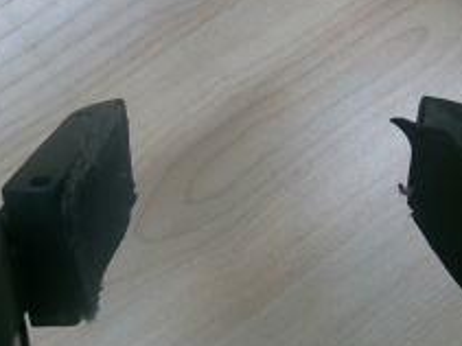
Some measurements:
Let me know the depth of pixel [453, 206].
about 9.0 centimetres

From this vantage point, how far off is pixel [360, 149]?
about 17.0 centimetres

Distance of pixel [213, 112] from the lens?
about 16.6 centimetres

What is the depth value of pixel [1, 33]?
about 16.0 centimetres

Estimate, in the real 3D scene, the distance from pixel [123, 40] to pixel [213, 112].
about 4.0 centimetres

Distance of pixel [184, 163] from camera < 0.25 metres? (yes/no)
yes

